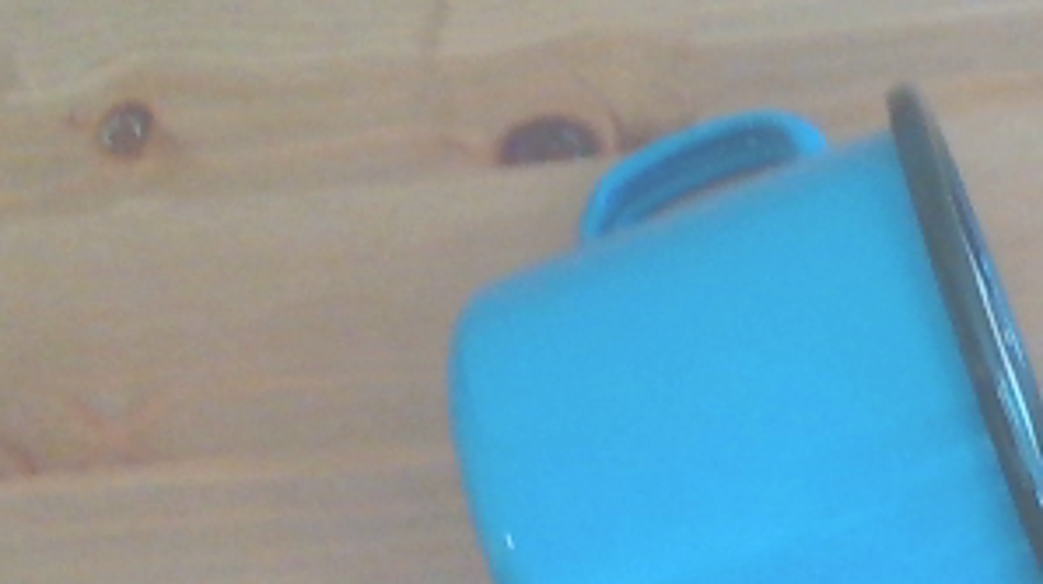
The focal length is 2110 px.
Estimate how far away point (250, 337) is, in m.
0.388
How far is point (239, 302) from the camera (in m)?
0.389
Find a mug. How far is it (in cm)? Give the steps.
Pixel: (750, 449)
Edges: (470, 513), (1025, 355)
Apparent span = √((1025 − 470)² + (513 − 355)²) = 577 px
Real span ≈ 8.2 cm
Distance from the camera = focal length × real span ÷ apparent span = 2110 × 8.2 ÷ 577 = 30.0 cm
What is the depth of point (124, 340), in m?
0.391
